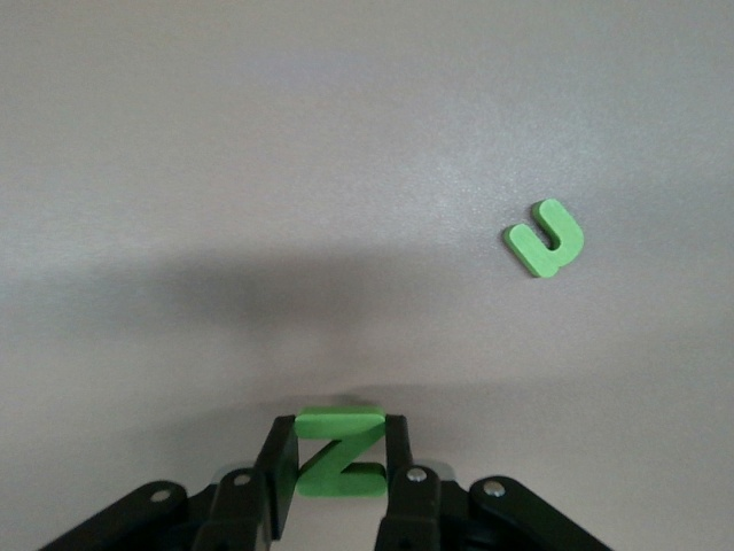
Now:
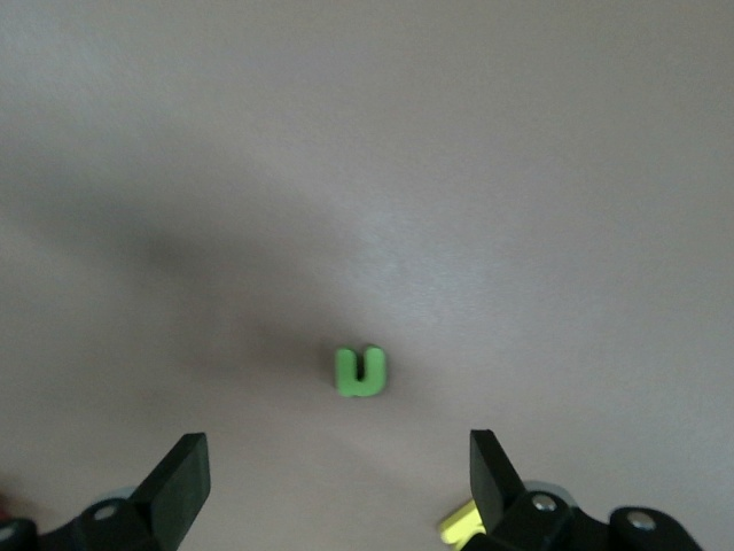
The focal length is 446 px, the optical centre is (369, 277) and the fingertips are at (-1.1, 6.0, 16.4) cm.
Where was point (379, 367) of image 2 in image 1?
[566, 218]
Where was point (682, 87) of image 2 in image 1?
out of view
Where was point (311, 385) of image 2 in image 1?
[503, 291]
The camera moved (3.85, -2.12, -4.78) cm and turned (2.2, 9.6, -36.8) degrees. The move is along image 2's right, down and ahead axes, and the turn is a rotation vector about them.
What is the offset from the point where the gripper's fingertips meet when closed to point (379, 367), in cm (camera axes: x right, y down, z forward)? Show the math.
In image 1: (566, 218)
Lens distortion: small
With the camera's turn undone = (566, 218) rotated by (-2.2, -9.6, 36.8) degrees = (478, 337)
Parallax in x = 478 − 379 = 99 px
Pixels from centre = 478 − 369 = 109 px
Depth = (focal length × move right − pixels from centre × move ahead) ÷ parallax = (446 × 3.85 − 109 × (-4.78)) ÷ 99 = (1717.1 − (-521.02)) ÷ 99 = 2238.12 ÷ 99 = 22.6 cm
Right of the camera = (x − centre x) × depth ÷ focal length = (379 − 369) × 22.6 ÷ 446 = 0.5 cm
Down from the camera = (y − centre y) × depth ÷ focal length = (367 − 277) × 22.6 ÷ 446 = 4.6 cm
From the fingertips = (right, down, depth) − fingertips = (0.5, 4.6, 22.6) − (-1.1, 6.0, 16.4) = (1.6, -1.4, 6.2) cm
Would the fingertips close on that exact spot? no
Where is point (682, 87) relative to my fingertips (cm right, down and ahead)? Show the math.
In image 1: out of view, so can't triangulate
Estimated depth ≈ 23.5 cm
Right of the camera ≈ 16.8 cm
Down from the camera ≈ -10.1 cm
From the fingertips = (right, down, depth) − fingertips = (16.8, -10.1, 23.5) − (-1.1, 6.0, 16.4) = (17.9, -16.1, 7.1) cm
Would the fingertips close on that exact spot? no
